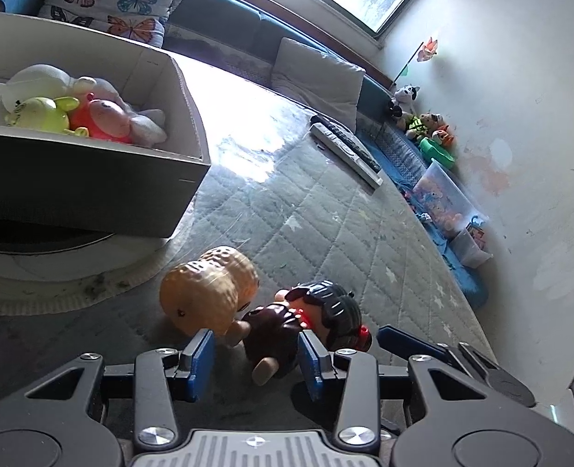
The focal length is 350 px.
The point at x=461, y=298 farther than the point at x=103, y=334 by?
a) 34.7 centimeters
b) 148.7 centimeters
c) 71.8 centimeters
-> a
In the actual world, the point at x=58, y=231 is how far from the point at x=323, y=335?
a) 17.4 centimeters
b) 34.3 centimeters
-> a
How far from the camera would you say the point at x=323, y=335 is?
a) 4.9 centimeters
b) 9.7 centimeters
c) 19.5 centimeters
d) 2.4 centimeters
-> c
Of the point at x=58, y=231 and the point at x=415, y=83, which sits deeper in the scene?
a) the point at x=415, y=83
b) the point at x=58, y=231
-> a
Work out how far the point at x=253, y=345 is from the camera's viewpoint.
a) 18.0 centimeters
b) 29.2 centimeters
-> a
